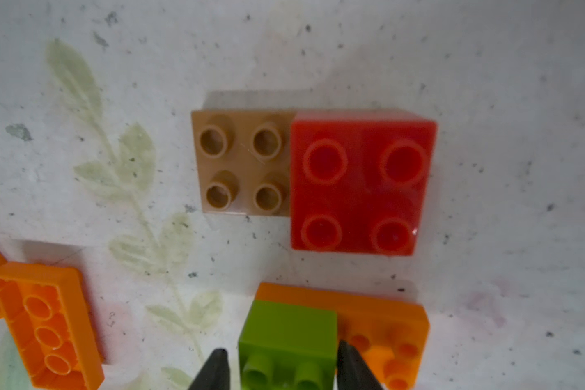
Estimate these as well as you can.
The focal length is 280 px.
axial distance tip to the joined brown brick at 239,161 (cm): 2.0
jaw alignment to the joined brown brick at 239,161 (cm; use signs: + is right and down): -1.4, -6.1
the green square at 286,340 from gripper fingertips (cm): 1.0
